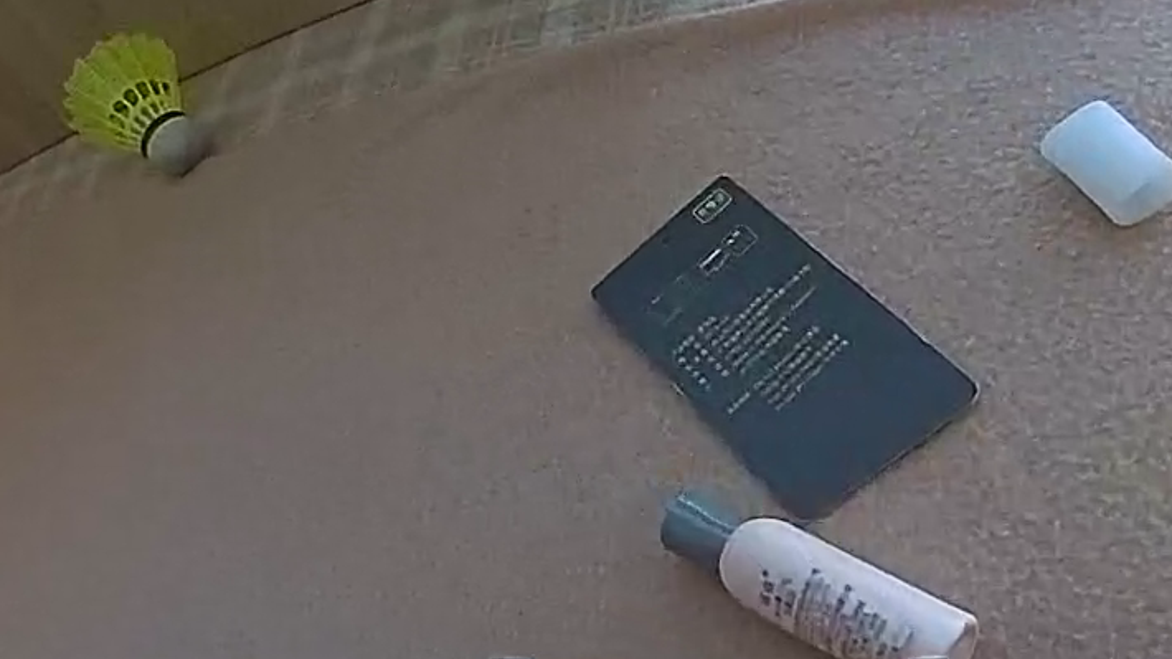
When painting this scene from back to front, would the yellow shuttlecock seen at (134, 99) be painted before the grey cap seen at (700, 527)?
Yes
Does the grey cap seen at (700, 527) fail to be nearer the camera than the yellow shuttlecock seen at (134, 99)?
No
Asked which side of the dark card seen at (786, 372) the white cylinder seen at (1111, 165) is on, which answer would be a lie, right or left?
Left
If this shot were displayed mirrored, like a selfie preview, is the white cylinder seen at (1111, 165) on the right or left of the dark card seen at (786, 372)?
Left
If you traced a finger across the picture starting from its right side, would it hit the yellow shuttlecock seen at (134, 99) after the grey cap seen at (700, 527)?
Yes
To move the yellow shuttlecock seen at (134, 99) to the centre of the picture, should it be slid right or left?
Right
